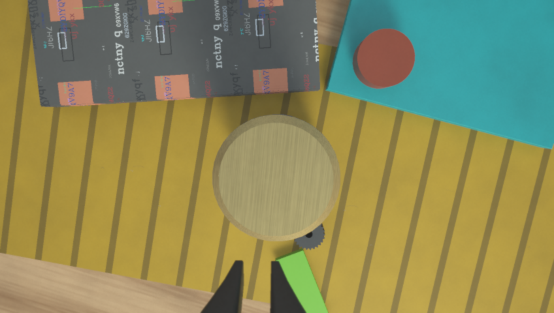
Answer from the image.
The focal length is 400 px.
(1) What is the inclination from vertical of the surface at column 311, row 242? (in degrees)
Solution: ~90°.
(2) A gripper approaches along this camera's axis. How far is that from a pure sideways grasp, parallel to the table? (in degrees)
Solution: ~84°.
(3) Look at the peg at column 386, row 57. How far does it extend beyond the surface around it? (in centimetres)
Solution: ~2.1 centimetres.
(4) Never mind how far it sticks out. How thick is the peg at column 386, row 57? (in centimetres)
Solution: ~4.0 centimetres.
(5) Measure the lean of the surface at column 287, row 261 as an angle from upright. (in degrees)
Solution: ~89°.
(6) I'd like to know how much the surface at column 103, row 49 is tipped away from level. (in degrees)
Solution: ~0°.
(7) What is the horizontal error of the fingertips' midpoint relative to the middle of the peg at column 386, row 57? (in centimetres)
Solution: ~12.0 centimetres.
